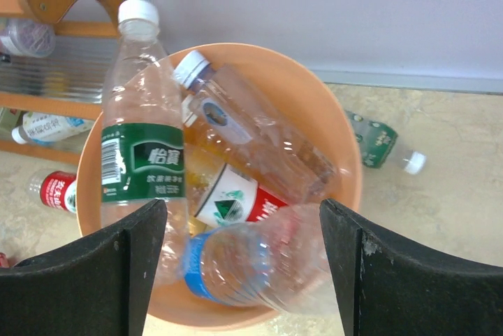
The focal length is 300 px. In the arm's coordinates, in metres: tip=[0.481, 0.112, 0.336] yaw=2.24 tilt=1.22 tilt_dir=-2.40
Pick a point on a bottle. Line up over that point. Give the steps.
Bottle: pixel (142, 124)
Where the gripper would land: (289, 249)
Offset right in the image ≈ -0.080 m
Offset up in the image ≈ 0.070 m
Image right, in the arm's axes = (cos(yaw), sin(yaw)) = (cos(2.24), sin(2.24)) = (-0.620, 0.784)
Image up, in the arm's axes = (-sin(yaw), cos(yaw)) = (-0.784, -0.620)
Move = offset right × image right + offset up × image up = -0.080 × (-0.620, 0.784) + 0.070 × (-0.784, -0.620) = (-0.005, -0.106) m
Goal = tip + move = (0.481, 0.112) + (-0.005, -0.106) = (0.476, 0.006) m
Distance to move = √((-0.005)² + (-0.106)²) = 0.106 m
Lined up to begin with (within 0.02 m)? 0.106 ≥ 0.02, so no
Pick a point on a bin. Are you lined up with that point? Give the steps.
Bin: pixel (290, 85)
Where the gripper would land: (289, 249)
Offset right in the image ≈ 0.025 m
Offset up in the image ≈ 0.125 m
Image right, in the arm's axes = (cos(yaw), sin(yaw)) = (cos(2.24), sin(2.24)) = (-0.620, 0.784)
Image up, in the arm's axes = (-sin(yaw), cos(yaw)) = (-0.784, -0.620)
Move = offset right × image right + offset up × image up = 0.025 × (-0.620, 0.784) + 0.125 × (-0.784, -0.620) = (-0.114, -0.058) m
Goal = tip + move = (0.481, 0.112) + (-0.114, -0.058) = (0.367, 0.054) m
Distance to move = √((-0.114)² + (-0.058)²) = 0.128 m
Lined up (within 0.02 m)? 0.128 ≥ 0.02, so no
